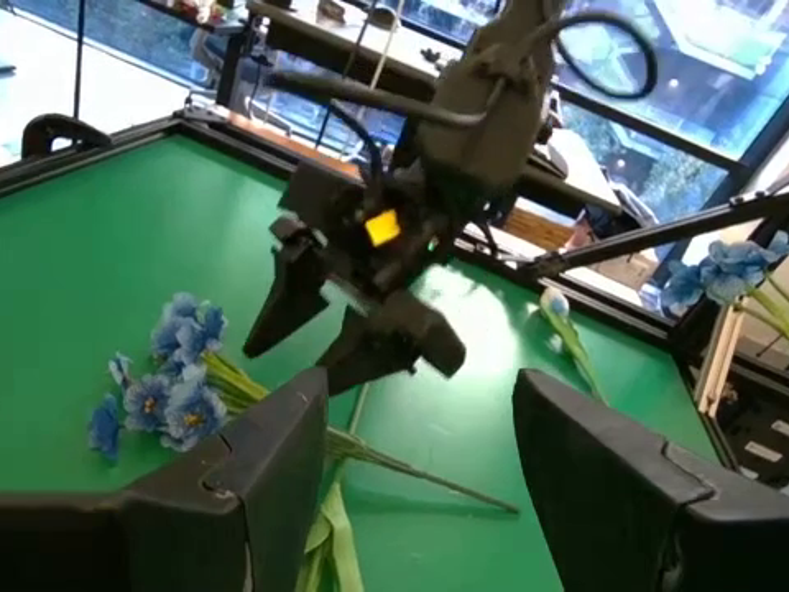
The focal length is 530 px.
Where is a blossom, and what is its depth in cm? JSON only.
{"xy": [104, 426], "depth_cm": 30.9}
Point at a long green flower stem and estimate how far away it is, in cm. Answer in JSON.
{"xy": [240, 392], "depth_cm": 33.5}
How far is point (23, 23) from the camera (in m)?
3.285
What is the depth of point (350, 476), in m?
0.354
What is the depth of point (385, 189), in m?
0.303
